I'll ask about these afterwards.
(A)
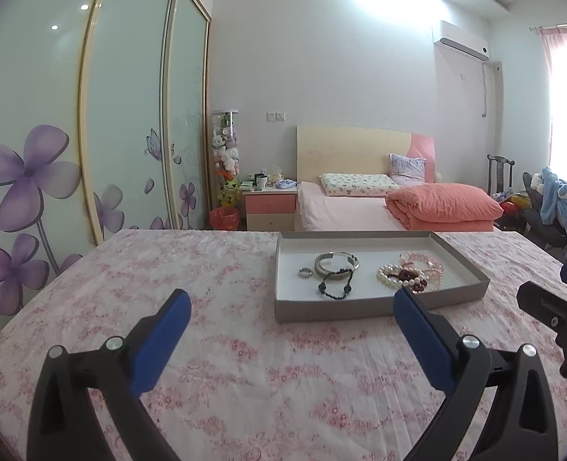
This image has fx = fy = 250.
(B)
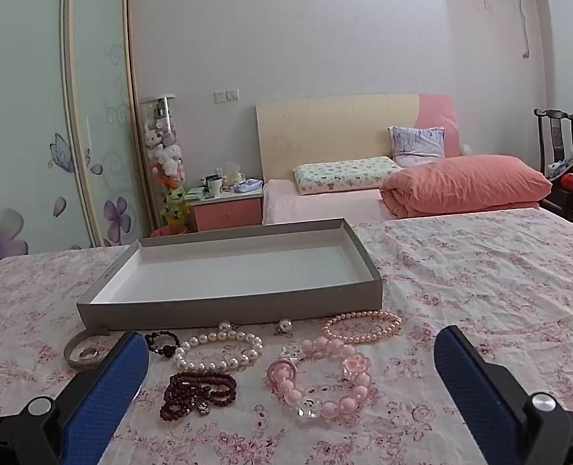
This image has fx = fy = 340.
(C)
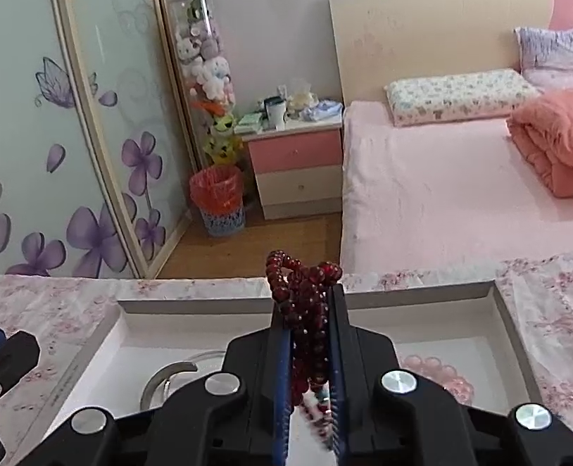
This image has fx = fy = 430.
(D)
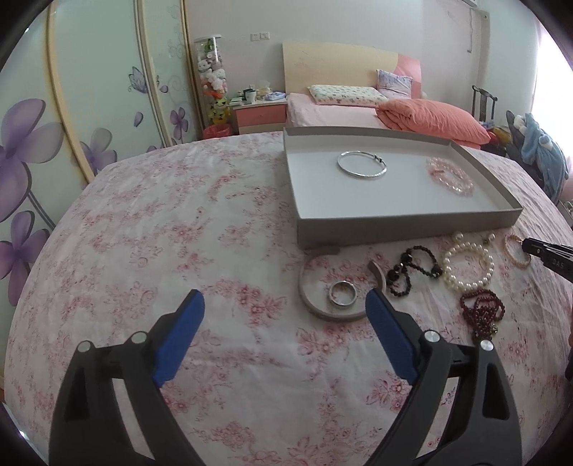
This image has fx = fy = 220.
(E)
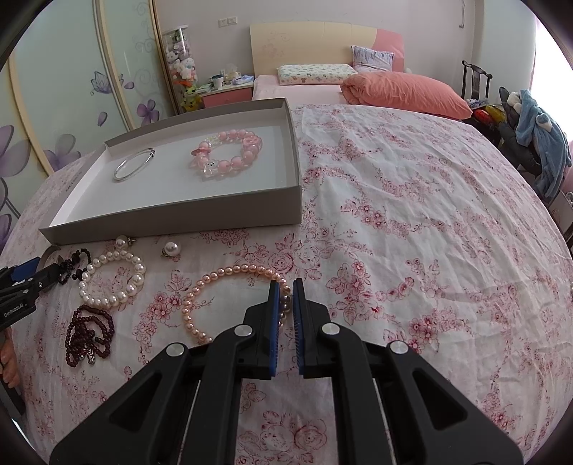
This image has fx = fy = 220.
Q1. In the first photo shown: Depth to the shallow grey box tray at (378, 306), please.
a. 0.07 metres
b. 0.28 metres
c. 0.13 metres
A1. b. 0.28 metres

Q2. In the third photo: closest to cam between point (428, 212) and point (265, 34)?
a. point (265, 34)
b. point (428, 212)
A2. b. point (428, 212)

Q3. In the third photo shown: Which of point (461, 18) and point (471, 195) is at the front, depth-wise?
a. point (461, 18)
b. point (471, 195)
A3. b. point (471, 195)

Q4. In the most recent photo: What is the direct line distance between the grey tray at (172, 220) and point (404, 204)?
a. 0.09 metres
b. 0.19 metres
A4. b. 0.19 metres

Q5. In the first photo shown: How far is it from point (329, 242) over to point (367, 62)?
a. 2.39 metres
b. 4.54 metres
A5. a. 2.39 metres

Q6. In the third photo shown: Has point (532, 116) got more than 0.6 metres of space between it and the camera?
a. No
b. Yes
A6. b. Yes

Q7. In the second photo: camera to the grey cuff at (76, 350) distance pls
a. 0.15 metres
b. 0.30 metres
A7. b. 0.30 metres

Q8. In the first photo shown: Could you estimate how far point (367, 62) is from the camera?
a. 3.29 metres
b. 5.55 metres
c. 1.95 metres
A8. c. 1.95 metres

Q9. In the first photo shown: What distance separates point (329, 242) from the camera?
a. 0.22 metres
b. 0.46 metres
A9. b. 0.46 metres

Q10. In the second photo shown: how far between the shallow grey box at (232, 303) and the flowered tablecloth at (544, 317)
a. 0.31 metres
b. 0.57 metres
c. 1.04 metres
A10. a. 0.31 metres

